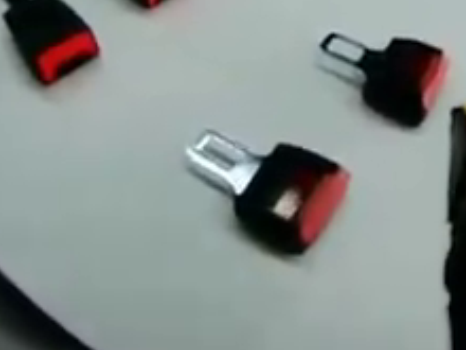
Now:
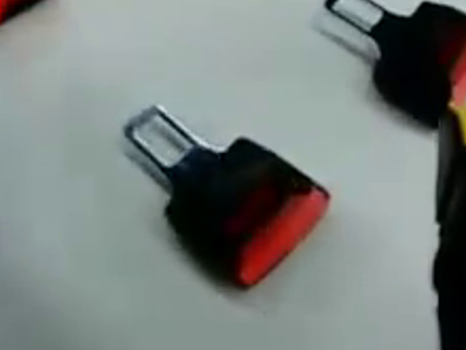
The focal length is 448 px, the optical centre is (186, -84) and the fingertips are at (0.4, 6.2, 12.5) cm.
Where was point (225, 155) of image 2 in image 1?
[270, 158]
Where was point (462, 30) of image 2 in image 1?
[424, 56]
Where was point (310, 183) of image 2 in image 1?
[337, 168]
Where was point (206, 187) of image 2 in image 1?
[262, 179]
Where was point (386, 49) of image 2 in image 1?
[370, 75]
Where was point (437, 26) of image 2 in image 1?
[405, 55]
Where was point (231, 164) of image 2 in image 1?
[276, 163]
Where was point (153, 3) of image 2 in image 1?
[184, 56]
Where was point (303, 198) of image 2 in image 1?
[334, 176]
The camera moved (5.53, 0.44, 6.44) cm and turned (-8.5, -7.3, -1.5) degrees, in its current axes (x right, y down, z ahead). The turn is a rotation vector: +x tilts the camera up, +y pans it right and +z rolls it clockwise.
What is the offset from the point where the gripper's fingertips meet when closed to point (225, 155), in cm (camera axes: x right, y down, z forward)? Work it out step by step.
Match in image 1: (270, 158)
Lens distortion: too large to triangulate
Depth by eye: about 15.5 cm
Right of the camera: about 1.5 cm
Down from the camera: about 9.2 cm
Offset = (right, down, depth) - fingertips = (1.5, 9.2, 15.5) - (0.4, 6.2, 12.5) = (1.1, 3.0, 3.0) cm
Between the fingers? no
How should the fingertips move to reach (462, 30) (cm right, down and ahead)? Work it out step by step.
Match in image 1: (424, 56)
Lens distortion: too large to triangulate
Depth by eye: about 17.1 cm
Right of the camera: about 12.6 cm
Down from the camera: about 5.2 cm
Offset = (right, down, depth) - fingertips = (12.6, 5.2, 17.1) - (0.4, 6.2, 12.5) = (12.2, -1.0, 4.6) cm
Between the fingers? no
